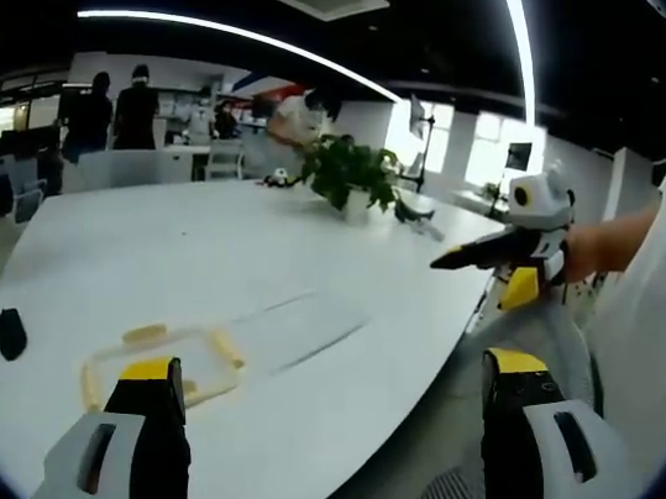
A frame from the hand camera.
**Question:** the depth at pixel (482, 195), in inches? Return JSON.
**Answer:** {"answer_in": 151.5}

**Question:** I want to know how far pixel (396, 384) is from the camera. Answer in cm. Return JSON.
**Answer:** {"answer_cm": 30.1}

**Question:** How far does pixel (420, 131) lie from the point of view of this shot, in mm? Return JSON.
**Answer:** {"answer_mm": 2214}

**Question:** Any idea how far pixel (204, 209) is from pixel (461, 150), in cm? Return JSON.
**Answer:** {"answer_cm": 540.4}

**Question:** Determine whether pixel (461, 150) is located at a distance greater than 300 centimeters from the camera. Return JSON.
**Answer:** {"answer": true}

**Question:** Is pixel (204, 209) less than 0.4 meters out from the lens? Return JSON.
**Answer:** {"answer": false}

